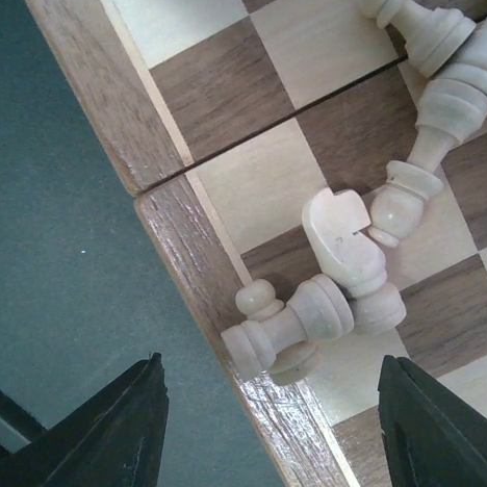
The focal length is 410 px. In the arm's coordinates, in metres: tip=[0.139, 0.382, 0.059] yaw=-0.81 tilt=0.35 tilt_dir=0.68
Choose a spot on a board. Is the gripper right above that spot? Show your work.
Board: at (271, 96)
Going straight down, the gripper lands at: (272, 368)
Gap right in the image: about 0.000 m
Gap up in the image: about 0.070 m
Image right, in the arm's axes = (cos(yaw), sin(yaw)) = (cos(-0.81), sin(-0.81)) = (0.689, -0.724)
Image up, in the arm's axes = (-sin(yaw), cos(yaw)) = (0.724, 0.689)
Move = gap right * image right + gap up * image up = 0.000 * (0.689, -0.724) + 0.070 * (0.724, 0.689) = (0.051, 0.048) m
Goal = tip + move = (0.139, 0.382) + (0.051, 0.048) = (0.190, 0.430) m
Length of the move = sqrt(0.051^2 + 0.048^2) = 0.070 m
Lined up (within 0.02 m)? 0.070 >= 0.02, so no
